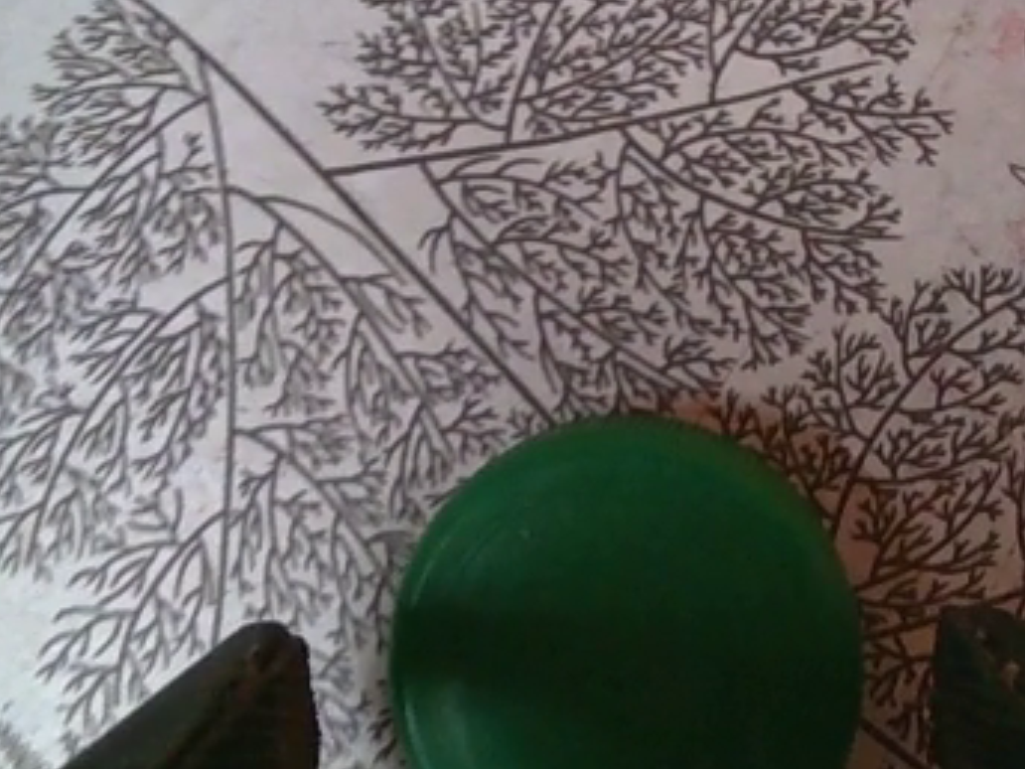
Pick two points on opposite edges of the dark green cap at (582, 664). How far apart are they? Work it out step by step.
True size ~ 3.9 cm
Edge pixels: (388, 664), (862, 664)
Size in the image = 862 - 388 = 474 px
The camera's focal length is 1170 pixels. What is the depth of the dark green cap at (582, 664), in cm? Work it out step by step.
Depth = focal length * true size / size in the image = 1170 * 3.9 / 474 = 9.6 cm
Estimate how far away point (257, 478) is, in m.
0.109
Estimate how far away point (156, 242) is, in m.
0.113
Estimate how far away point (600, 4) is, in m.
0.111
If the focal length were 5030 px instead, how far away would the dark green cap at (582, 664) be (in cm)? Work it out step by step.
Depth = focal length * true size / size in the image = 5030 * 3.9 / 474 = 41.4 cm
